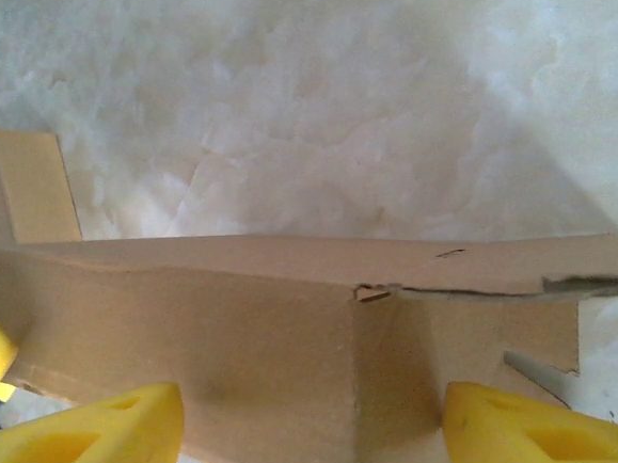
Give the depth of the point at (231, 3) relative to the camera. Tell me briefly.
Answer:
0.262 m from the camera.
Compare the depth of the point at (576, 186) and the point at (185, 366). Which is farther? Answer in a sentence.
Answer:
The point at (576, 186), it's more distant.
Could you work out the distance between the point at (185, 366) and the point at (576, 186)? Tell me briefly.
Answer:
~0.177 m
